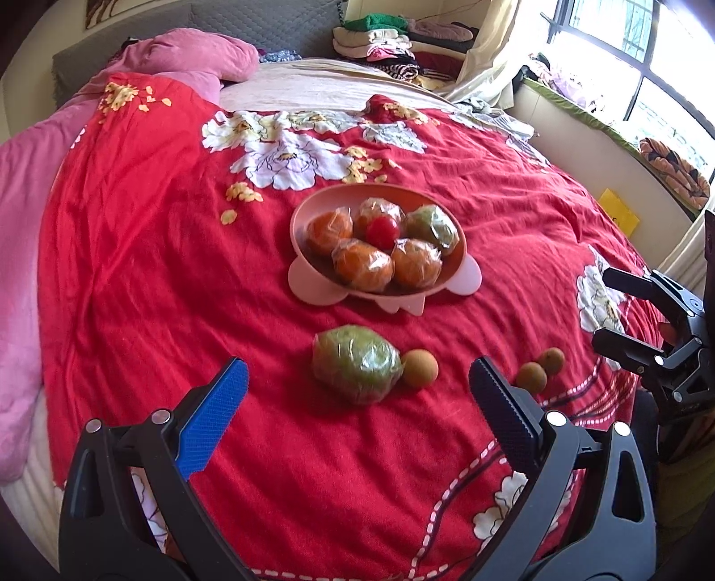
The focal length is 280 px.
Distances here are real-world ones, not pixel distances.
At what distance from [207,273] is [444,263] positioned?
19.5 centimetres

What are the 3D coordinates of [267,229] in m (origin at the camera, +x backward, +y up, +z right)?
(-0.223, 0.048, -0.076)

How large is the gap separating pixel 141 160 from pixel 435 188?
34.3cm

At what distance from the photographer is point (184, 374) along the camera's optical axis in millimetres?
143

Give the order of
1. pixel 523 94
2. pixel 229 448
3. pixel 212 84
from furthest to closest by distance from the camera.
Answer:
pixel 523 94, pixel 212 84, pixel 229 448

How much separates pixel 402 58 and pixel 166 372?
1.791 metres

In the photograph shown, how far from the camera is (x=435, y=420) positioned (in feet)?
0.501

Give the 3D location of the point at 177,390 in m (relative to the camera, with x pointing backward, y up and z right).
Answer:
(-0.131, -0.062, -0.107)

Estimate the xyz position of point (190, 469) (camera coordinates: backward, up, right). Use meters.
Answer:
(-0.057, -0.054, -0.049)

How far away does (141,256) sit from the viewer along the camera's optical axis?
193 millimetres

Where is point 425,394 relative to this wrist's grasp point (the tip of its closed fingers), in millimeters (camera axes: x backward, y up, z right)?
(-34, -36, 44)

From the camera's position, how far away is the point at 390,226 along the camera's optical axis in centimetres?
21.4

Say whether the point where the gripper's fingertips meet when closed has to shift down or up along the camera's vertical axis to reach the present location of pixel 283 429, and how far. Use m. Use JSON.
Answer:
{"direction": "down", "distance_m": 0.046}

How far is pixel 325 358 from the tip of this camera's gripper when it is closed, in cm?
2.7

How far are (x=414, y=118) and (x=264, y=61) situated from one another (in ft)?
4.645

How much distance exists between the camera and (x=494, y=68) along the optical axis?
1.076 meters

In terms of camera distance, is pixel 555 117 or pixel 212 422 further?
pixel 555 117

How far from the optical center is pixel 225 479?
10.5 cm

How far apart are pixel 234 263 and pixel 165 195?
16.2cm

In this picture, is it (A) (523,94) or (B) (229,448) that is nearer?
(B) (229,448)

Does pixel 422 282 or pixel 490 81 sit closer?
pixel 422 282

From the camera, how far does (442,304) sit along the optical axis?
0.682 ft

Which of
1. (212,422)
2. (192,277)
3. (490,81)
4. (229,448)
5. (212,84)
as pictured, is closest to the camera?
(212,422)

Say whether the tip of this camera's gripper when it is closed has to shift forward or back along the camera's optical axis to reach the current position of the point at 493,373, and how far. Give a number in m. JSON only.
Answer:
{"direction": "back", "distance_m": 0.040}

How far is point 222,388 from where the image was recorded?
0.087m

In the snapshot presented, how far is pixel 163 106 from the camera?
0.236 metres

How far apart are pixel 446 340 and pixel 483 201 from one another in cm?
19.4
